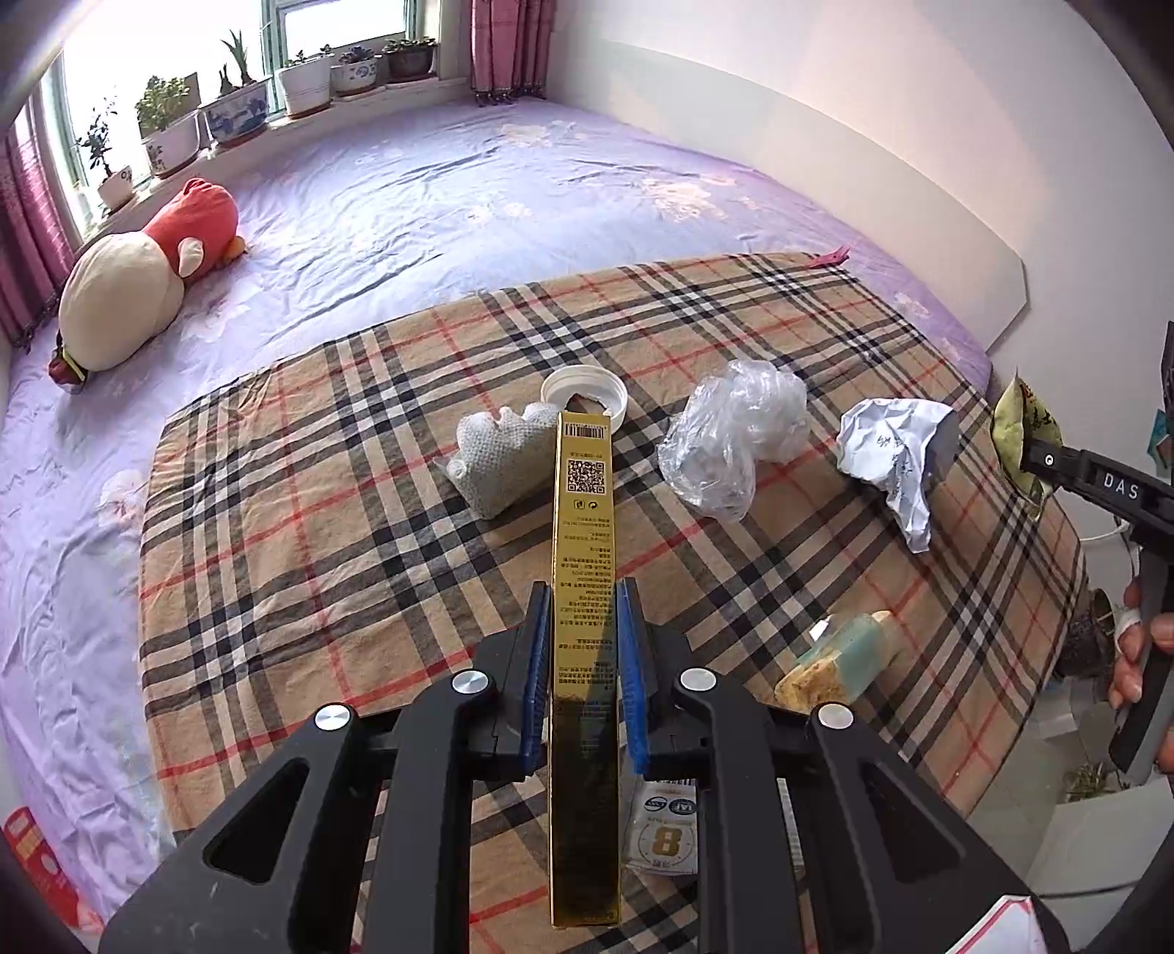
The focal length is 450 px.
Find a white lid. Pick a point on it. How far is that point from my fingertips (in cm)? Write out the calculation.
Where the fingertips would meet: pixel (583, 600), depth ≈ 13.1 cm
White lid: pixel (588, 386), depth ≈ 21.2 cm
Forward = object depth − fingertip depth = 21.2 − 13.1 = 8.1 cm
Right of the fingertips ≈ 0.2 cm
Down from the fingertips ≈ -8.1 cm
Distance = √(forward² + right² + down²) = √(8.1² + 0.2² + (-8.1)²) = 11.5 cm
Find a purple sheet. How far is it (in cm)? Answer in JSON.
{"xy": [441, 199], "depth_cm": 80.8}
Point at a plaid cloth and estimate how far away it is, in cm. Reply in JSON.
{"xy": [309, 514], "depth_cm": 16.7}
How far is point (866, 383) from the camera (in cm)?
24.5
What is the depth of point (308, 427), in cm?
19.5
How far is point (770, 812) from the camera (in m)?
0.04
